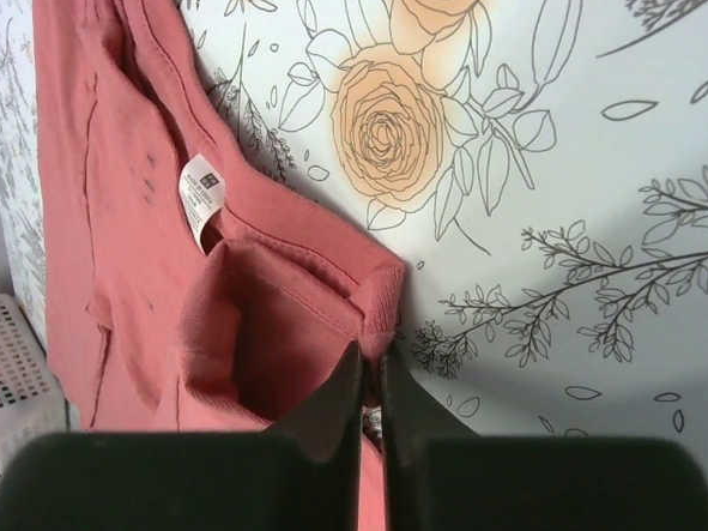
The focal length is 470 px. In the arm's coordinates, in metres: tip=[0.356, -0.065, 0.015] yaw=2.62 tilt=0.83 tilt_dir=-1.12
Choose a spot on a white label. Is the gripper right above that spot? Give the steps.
White label: at (203, 186)
Going straight down, the gripper lands at: (381, 346)
Gap right in the image ~ -0.082 m
Gap up in the image ~ 0.040 m
Image right, in the arm's axes = (cos(yaw), sin(yaw)) = (cos(2.62), sin(2.62)) = (-0.867, 0.498)
Image up, in the arm's axes = (-sin(yaw), cos(yaw)) = (-0.498, -0.867)
Move = gap right * image right + gap up * image up = -0.082 * (-0.867, 0.498) + 0.040 * (-0.498, -0.867) = (0.051, -0.076) m
Target = tip + move = (0.356, -0.065) + (0.051, -0.076) = (0.407, -0.141) m
Distance to move = sqrt(0.051**2 + (-0.076)**2) = 0.092 m
Lined up (within 0.02 m)? 0.092 >= 0.02, so no
